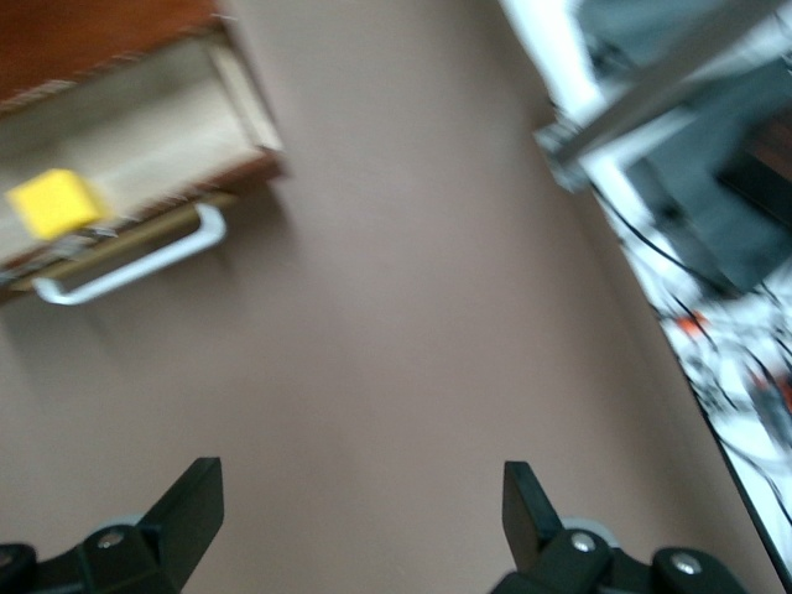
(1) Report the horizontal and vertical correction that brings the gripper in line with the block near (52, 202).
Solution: 0.278 m to the left / 0.113 m up
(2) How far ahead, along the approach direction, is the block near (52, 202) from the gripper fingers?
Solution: 0.252 m
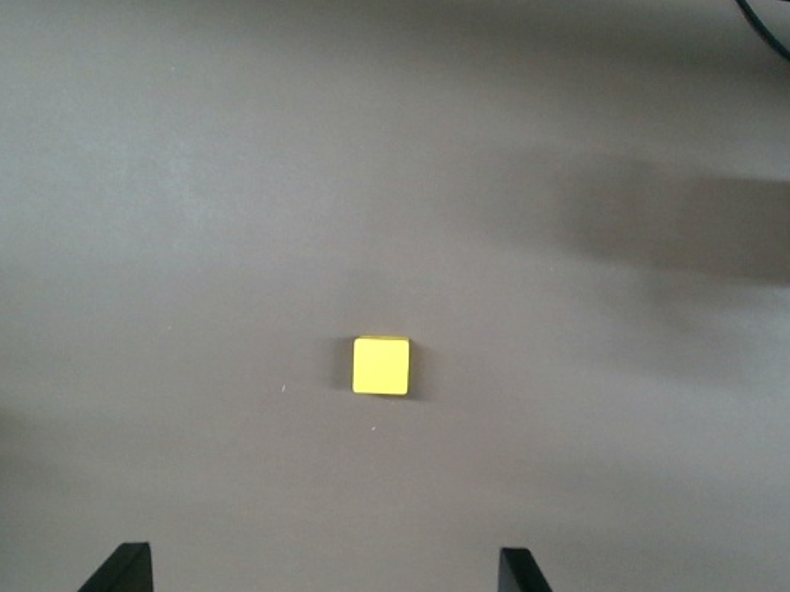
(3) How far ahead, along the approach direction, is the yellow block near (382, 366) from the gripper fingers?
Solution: 0.371 m
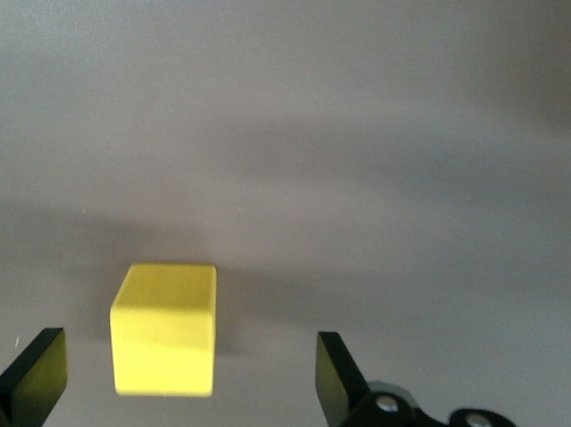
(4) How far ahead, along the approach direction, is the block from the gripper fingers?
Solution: 0.039 m
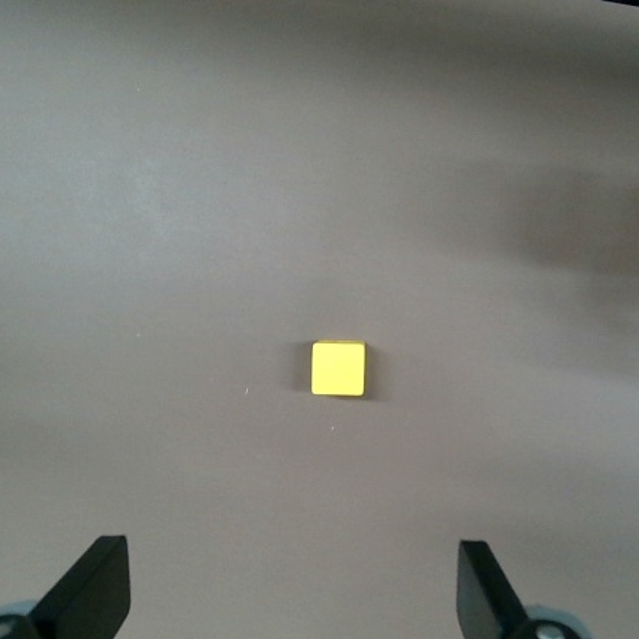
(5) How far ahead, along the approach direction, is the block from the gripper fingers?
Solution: 0.372 m
